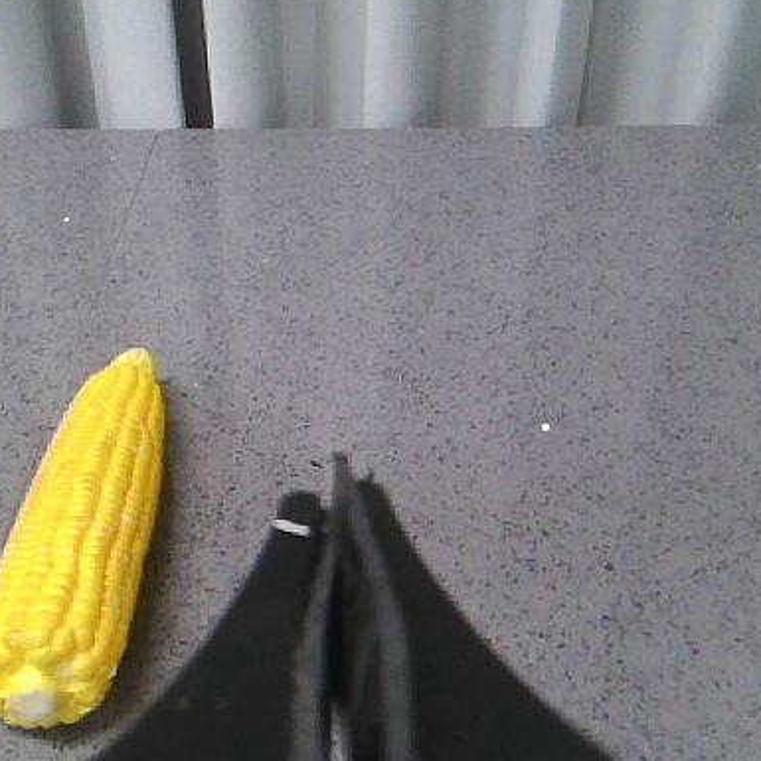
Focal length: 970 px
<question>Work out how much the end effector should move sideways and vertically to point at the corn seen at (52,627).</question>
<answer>Slide 3.4 in to the left and 5.1 in down.</answer>
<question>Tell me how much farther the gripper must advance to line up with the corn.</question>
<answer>About 5.8 in along the axis.</answer>
